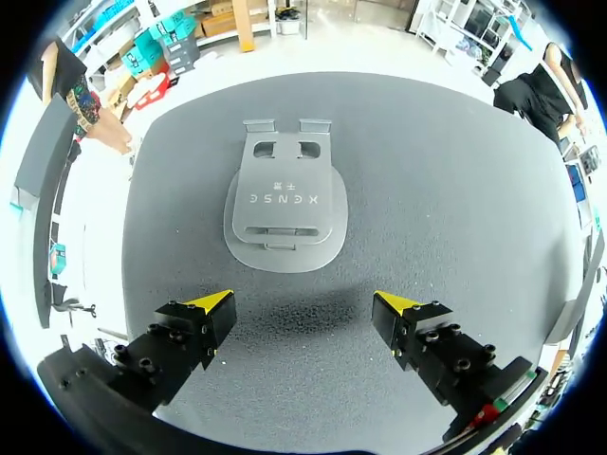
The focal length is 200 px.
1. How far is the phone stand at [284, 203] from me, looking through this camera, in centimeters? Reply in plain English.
The distance from the camera to the phone stand at [284, 203] is 11.6 cm.
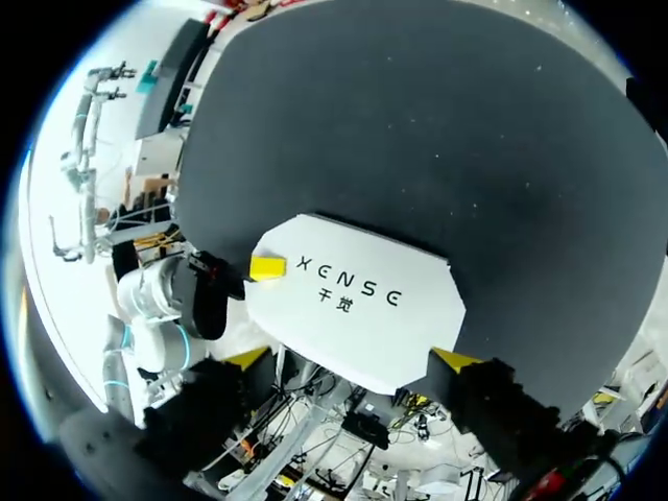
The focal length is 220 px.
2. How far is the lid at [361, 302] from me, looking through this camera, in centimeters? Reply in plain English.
The distance from the camera to the lid at [361, 302] is 22.6 cm.
